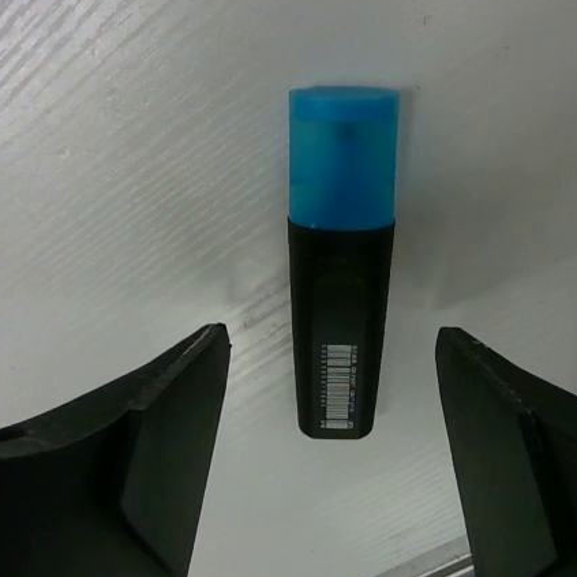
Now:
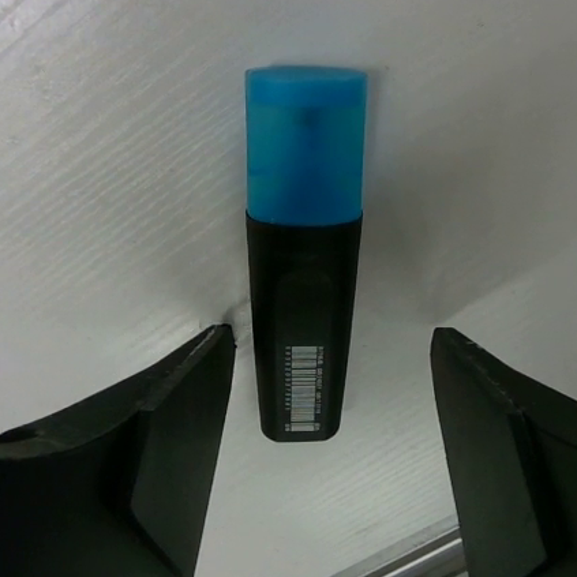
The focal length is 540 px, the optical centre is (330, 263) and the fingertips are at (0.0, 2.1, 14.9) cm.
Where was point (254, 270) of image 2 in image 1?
[294, 271]
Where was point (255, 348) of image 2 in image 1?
[294, 346]
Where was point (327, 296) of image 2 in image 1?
[360, 297]
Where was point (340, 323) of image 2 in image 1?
[373, 324]
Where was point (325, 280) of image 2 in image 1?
[359, 282]
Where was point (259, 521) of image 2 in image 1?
[296, 519]
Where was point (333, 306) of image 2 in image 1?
[366, 307]
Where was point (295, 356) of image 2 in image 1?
[330, 354]
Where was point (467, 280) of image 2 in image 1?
[498, 286]
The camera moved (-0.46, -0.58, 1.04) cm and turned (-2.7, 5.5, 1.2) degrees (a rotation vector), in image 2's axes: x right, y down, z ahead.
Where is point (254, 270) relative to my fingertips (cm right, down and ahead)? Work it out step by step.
In image 1: (294, 271)
Lens distortion: small
With the camera's turn undone = (294, 271) rotated by (2.7, -5.5, -1.2) degrees = (241, 247)
Shift in y = 247 - 270 = -23 px
Pixels from centre = 247 - 263 = -16 px
Depth = (focal length * move down - pixels from centre * move ahead) / shift = (540 * (-0.58) - (-16) * 1.04) / (-23) = (-313.2 - (-16.64)) / (-23) = -296.56 / (-23) = 12.9 cm
Right of the camera = (x - centre x) * depth / focal length = (254 - 330) * 12.9 / 540 = -1.8 cm
Down from the camera = (y - centre y) * depth / focal length = (270 - 263) * 12.9 / 540 = 0.2 cm
From the fingertips = (right, down, depth) - fingertips = (-1.8, 0.2, 12.9) - (0.0, 2.1, 14.9) = (-1.8, -1.9, -2.0) cm
Would the fingertips close on that exact spot? no
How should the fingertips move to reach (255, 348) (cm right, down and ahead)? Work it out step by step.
In image 1: (294, 346)
Lens distortion: small
With the camera's turn undone = (294, 346) rotated by (2.7, -5.5, -1.2) degrees = (243, 322)
Shift in y = 322 - 348 = -26 px
Pixels from centre = 322 - 263 = 59 px
Depth = (focal length * move down - pixels from centre * move ahead) / shift = (540 * (-0.58) - 59 * 1.04) / (-26) = (-313.2 - 61.36) / (-26) = -374.56 / (-26) = 14.4 cm
Right of the camera = (x - centre x) * depth / focal length = (255 - 330) * 14.4 / 540 = -2.0 cm
Down from the camera = (y - centre y) * depth / focal length = (348 - 263) * 14.4 / 540 = 2.3 cm
From the fingertips = (right, down, depth) - fingertips = (-2.0, 2.3, 14.4) - (0.0, 2.1, 14.9) = (-2.0, 0.2, -0.5) cm
Would the fingertips close on that exact spot? maybe
